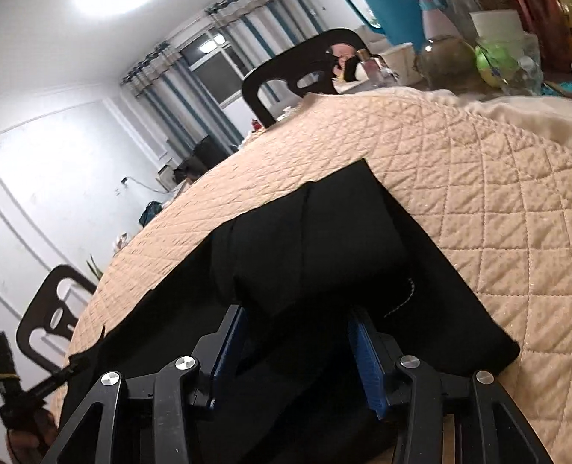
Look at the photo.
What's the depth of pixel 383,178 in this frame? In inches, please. 9.0 inches
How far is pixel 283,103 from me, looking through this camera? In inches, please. 143.8 inches
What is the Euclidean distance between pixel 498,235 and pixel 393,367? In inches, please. 4.4 inches
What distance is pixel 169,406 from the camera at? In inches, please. 2.1 inches
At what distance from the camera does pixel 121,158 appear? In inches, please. 106.5 inches
